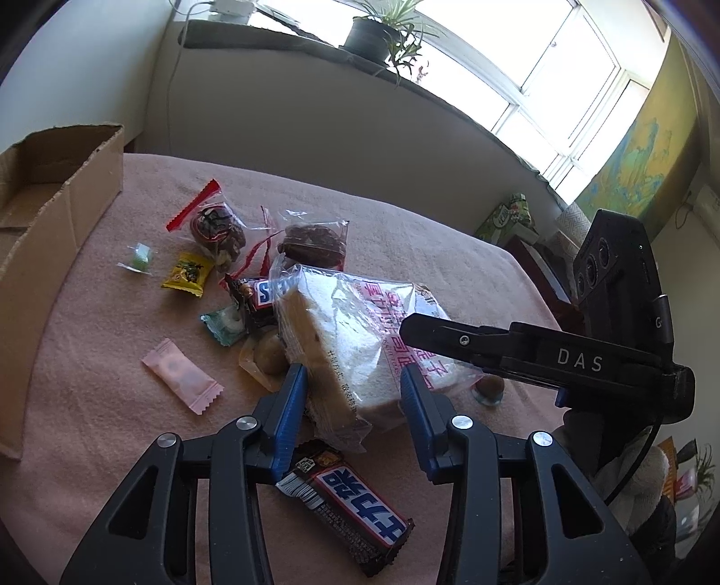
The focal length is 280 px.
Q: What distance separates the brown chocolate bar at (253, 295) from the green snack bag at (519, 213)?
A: Somewhere around 98.9 cm.
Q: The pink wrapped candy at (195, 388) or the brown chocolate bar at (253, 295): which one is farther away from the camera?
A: The brown chocolate bar, it's more distant.
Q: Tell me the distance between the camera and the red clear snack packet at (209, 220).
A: Estimated at 16.3 cm.
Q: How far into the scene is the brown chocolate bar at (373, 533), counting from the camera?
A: 9.5 cm.
